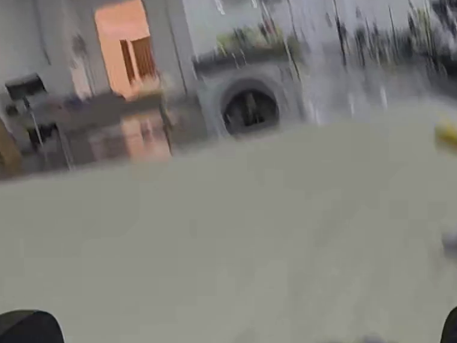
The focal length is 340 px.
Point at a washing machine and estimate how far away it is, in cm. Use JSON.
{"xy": [244, 95], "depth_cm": 222.3}
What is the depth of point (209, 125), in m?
2.118
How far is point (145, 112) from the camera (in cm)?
197.6
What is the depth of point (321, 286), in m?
0.386
